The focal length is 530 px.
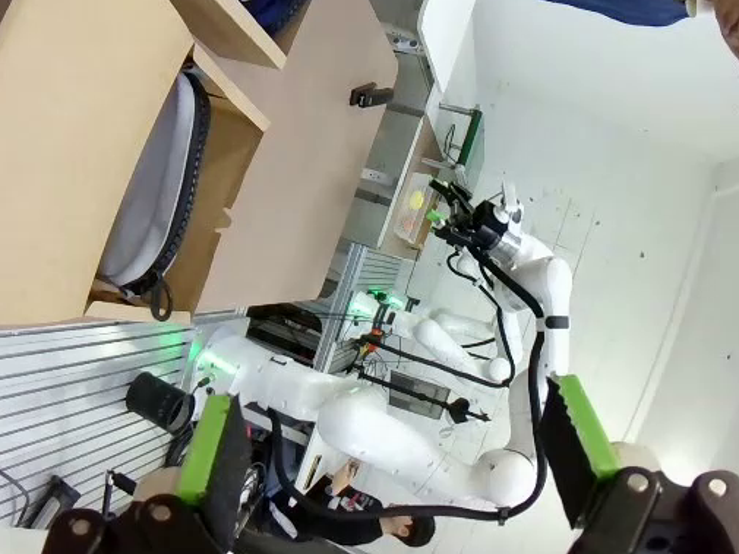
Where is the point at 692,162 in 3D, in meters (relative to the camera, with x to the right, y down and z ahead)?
(2.431, -0.844, 3.418)

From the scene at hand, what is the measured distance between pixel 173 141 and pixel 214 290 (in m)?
0.356

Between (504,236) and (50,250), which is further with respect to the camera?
(504,236)

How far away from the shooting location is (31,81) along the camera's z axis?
23.8 centimetres

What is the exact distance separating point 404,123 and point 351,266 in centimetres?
62.2

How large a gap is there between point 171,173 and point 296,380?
0.690m

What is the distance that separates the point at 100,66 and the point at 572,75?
3.470 m

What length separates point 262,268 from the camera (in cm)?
89.3

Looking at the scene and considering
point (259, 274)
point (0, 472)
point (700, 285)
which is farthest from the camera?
point (700, 285)

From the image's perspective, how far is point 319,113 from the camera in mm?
882

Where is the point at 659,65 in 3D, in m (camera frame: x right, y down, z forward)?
(1.720, -1.247, 2.649)

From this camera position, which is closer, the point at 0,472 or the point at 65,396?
the point at 0,472

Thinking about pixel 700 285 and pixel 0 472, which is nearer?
pixel 0 472

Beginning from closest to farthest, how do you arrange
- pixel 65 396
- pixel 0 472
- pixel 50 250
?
pixel 50 250 → pixel 0 472 → pixel 65 396

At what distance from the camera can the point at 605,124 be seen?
3.573m

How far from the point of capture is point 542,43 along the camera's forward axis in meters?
2.969

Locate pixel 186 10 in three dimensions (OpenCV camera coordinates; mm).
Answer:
(-171, -248, 434)

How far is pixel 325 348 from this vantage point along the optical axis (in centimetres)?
215.5

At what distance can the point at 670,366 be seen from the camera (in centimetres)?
318.4

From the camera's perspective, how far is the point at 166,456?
107.5 cm

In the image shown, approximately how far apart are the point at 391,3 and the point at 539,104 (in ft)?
8.689

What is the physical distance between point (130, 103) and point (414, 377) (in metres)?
2.834

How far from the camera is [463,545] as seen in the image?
347.8 cm
